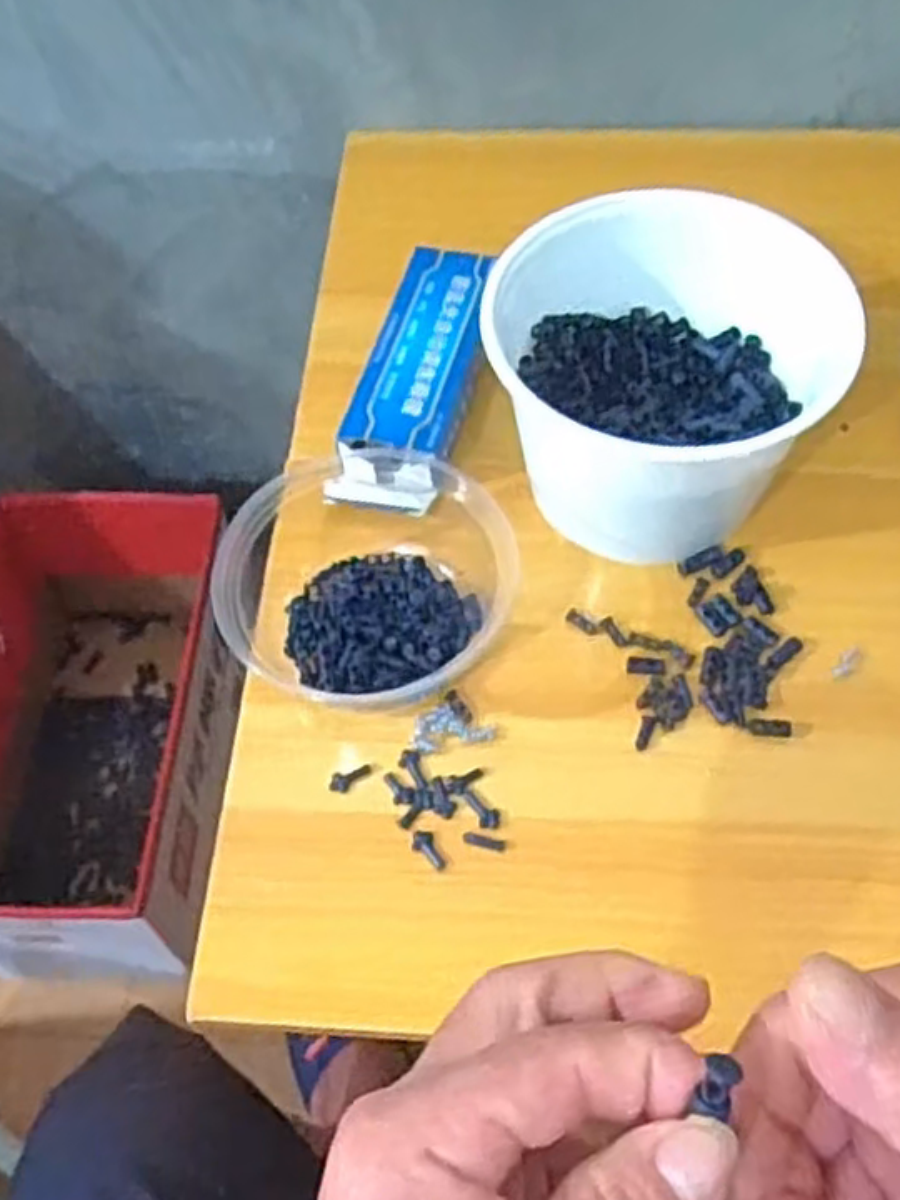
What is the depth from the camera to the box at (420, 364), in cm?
60.9
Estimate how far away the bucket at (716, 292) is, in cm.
53.8
